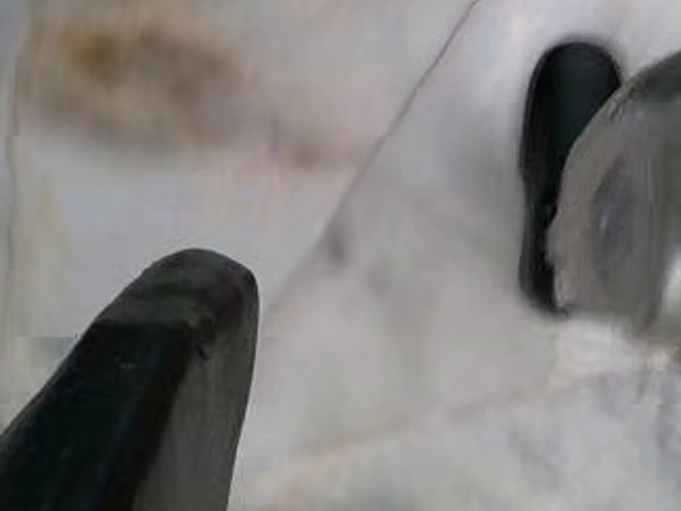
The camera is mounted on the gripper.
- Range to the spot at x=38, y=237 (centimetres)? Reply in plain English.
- Roughly 66.4 centimetres.
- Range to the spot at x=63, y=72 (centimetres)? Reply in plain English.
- Roughly 63.4 centimetres.
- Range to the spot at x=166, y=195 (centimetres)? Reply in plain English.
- Roughly 64.1 centimetres.
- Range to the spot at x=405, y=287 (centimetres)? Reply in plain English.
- Roughly 63.0 centimetres.
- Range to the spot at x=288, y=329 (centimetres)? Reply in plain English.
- Roughly 64.9 centimetres.
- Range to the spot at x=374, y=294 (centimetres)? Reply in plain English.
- Roughly 63.4 centimetres.
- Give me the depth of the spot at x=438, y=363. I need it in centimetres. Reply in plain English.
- The spot at x=438, y=363 sits about 63.8 centimetres away.
